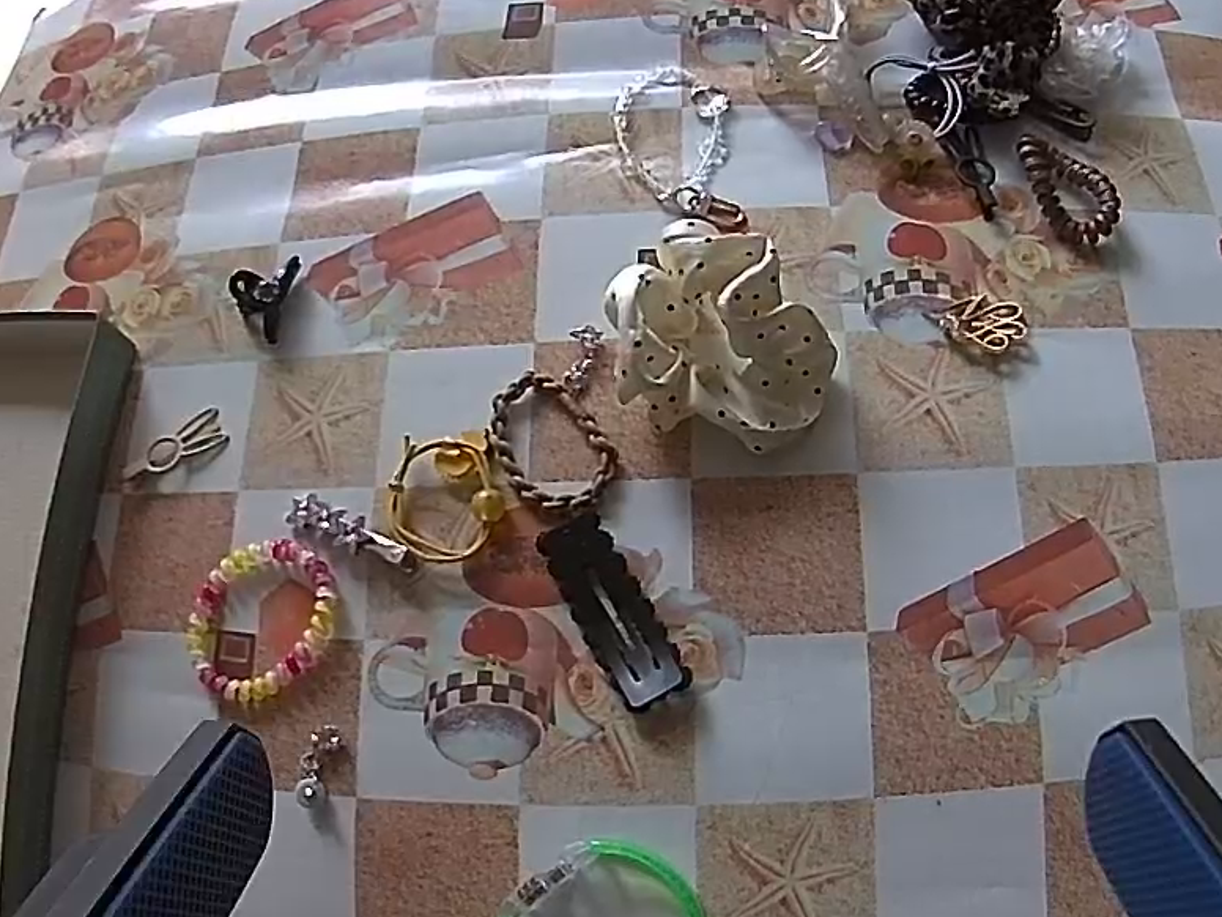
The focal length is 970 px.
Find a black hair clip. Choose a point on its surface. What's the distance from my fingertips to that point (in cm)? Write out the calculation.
Where the fingertips would meet: pixel (684, 724), depth ≈ 12.9 cm
Black hair clip: pixel (608, 607), depth ≈ 36.6 cm
Ahead = object depth − fingertip depth = 36.6 − 12.9 = 23.7 cm
Right of the fingertips ≈ -2.7 cm
Down from the fingertips ≈ 2.1 cm
Distance = √(ahead² + right² + down²) = √(23.7² + (-2.7)² + 2.1²) = 23.9 cm
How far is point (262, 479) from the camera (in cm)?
39.6
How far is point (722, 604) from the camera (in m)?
0.368
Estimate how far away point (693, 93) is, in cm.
44.9
